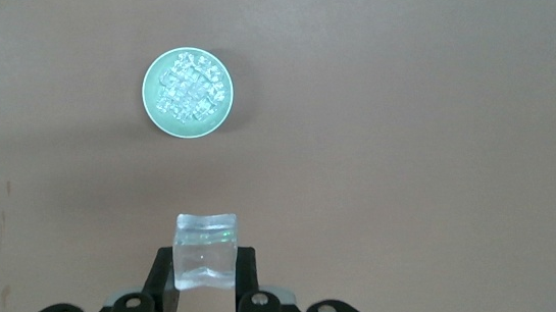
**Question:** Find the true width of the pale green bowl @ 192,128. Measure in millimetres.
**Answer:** 134 millimetres

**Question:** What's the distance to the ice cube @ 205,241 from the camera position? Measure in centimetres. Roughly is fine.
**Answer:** 15 centimetres

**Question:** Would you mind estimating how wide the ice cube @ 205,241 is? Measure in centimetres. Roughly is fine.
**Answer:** 2 centimetres

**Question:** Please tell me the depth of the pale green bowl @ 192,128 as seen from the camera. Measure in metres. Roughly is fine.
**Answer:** 0.61 metres

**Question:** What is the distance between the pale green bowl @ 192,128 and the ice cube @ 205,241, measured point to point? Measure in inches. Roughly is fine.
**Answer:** 18 inches

